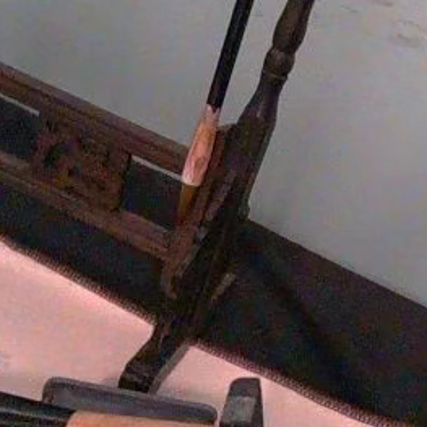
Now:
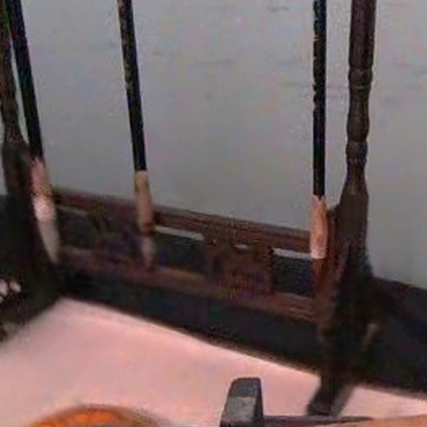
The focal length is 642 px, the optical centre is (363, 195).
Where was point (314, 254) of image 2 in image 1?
[186, 178]
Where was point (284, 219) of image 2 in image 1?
[152, 122]
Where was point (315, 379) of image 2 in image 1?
[147, 329]
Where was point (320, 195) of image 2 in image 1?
[216, 107]
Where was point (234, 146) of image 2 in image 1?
[108, 13]
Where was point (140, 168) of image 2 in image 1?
out of view
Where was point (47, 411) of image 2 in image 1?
out of view
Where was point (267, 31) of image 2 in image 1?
out of view
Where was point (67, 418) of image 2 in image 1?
out of view
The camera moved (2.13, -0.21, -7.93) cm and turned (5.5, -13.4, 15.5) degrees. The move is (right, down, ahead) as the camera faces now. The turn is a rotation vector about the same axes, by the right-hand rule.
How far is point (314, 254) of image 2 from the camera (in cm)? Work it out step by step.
Match in image 1: (186, 178)
Lens distortion: small
Without the rotation = (186, 178) rotated by (-5.5, 13.4, -15.5) degrees = (348, 265)
Parallax in x = 348 − 314 = 34 px
Pixels from centre = 348 − 363 = -15 px
Depth = (focal length × move right − pixels from centre × move ahead) ÷ parallax = (642 × 2.13 − (-15) × (-7.93)) ÷ 34 = (1367.46 − 118.95) ÷ 34 = 1248.51 ÷ 34 = 36.7 cm
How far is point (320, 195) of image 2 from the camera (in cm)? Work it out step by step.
Match in image 1: (216, 107)
Lens distortion: small
Without the rotation = (216, 107) rotated by (-5.5, 13.4, -15.5) degrees = (358, 191)
Parallax in x = 358 − 320 = 38 px
Pixels from centre = 358 − 363 = -5 px
Depth = (focal length × move right − pixels from centre × move ahead) ÷ parallax = (642 × 2.13 − (-5) × (-7.93)) ÷ 38 = (1367.46 − 39.65) ÷ 38 = 1327.81 ÷ 38 = 34.9 cm
